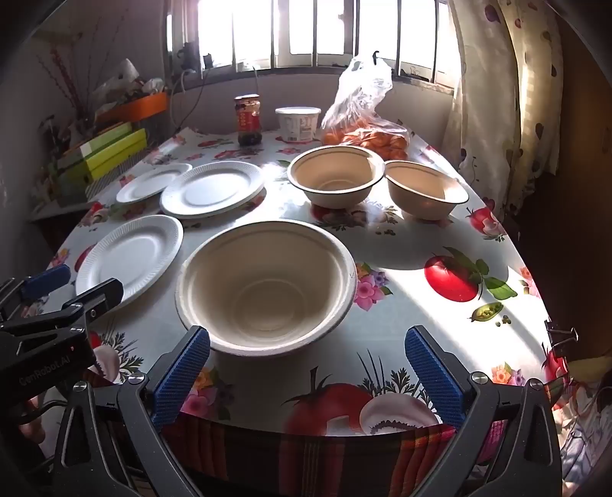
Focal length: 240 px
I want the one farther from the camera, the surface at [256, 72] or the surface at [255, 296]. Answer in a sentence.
The surface at [256, 72] is farther.
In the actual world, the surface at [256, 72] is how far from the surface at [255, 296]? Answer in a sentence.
That's roughly 789 mm.
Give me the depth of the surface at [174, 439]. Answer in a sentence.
The depth is 107 mm.
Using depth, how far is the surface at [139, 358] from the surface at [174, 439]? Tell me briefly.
Roughly 79 mm in a straight line.
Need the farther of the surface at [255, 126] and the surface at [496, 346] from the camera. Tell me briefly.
The surface at [255, 126].
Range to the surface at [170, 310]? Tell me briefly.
Around 190 mm.
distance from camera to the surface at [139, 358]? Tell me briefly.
Around 151 mm.
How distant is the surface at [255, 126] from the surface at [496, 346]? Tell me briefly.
About 640 mm.
